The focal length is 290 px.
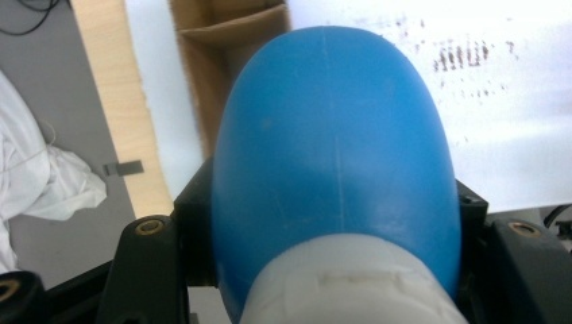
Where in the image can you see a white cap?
[348, 286]

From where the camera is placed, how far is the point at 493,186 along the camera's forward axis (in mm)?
438

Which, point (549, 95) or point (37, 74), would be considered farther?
point (37, 74)

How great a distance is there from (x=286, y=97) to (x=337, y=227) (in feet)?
0.106

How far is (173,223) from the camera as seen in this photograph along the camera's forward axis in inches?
2.94

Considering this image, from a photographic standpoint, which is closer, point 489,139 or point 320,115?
point 320,115

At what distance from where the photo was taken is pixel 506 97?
0.407 meters

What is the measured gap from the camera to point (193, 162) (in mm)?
462

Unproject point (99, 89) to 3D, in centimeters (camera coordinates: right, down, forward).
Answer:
(-29.1, -11.3, 45.2)

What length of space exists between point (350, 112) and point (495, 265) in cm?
4.8

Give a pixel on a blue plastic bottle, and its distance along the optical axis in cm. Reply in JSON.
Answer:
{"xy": [333, 169], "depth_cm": 6.4}

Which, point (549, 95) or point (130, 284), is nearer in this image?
point (130, 284)

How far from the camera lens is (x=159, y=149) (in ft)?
1.516

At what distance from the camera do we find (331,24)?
1.295 ft

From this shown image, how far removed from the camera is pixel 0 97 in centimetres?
110.5

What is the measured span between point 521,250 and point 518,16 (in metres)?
0.460

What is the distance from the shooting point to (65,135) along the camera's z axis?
45.87 inches

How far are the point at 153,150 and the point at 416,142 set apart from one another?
1.549ft

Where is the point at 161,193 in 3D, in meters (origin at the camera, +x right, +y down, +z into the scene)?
(-0.210, 0.053, 0.491)
